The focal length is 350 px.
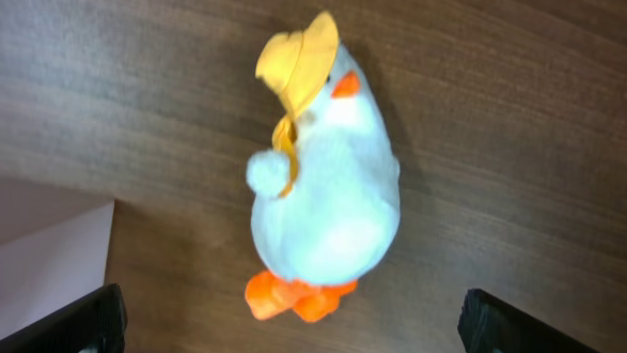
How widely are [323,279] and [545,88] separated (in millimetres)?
185

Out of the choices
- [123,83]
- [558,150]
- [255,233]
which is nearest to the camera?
[255,233]

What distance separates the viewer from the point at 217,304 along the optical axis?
0.226 metres

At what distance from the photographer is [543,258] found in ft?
0.772

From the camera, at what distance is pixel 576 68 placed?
22.1 cm

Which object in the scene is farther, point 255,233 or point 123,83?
point 123,83

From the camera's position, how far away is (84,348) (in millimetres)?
74

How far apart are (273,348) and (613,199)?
0.245 meters

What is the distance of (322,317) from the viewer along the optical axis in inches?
8.44

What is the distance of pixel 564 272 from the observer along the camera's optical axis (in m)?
0.237

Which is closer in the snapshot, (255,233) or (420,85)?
(255,233)

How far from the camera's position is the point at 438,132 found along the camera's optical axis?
0.221 metres

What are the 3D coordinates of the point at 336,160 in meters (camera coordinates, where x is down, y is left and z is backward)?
(-0.007, -0.011, -0.160)

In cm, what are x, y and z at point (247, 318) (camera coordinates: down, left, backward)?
(9.4, 4.4, -22.8)

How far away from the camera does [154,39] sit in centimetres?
20.4

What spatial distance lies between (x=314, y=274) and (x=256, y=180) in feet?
0.163

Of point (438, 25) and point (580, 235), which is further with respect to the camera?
point (580, 235)

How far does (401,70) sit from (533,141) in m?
0.097

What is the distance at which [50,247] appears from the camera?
15.6cm

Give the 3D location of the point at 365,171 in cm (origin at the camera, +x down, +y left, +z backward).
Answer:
(-0.2, -2.4, -16.1)

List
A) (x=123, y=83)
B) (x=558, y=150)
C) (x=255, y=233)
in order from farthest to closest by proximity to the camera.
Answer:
(x=558, y=150) → (x=123, y=83) → (x=255, y=233)

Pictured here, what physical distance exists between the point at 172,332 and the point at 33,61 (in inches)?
7.54

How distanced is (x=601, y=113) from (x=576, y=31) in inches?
2.14
